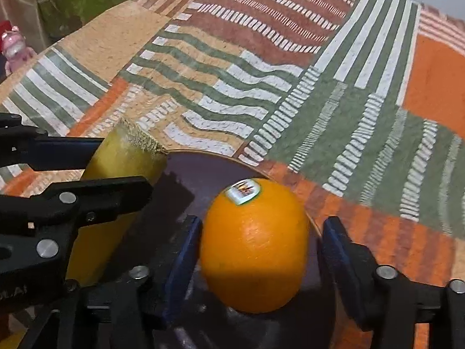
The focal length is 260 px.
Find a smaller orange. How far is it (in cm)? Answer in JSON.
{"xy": [255, 226], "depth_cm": 9.2}
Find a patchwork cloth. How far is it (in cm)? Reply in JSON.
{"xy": [369, 100], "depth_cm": 23.8}
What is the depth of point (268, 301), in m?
0.091
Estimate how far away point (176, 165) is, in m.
0.171
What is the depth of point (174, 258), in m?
0.083
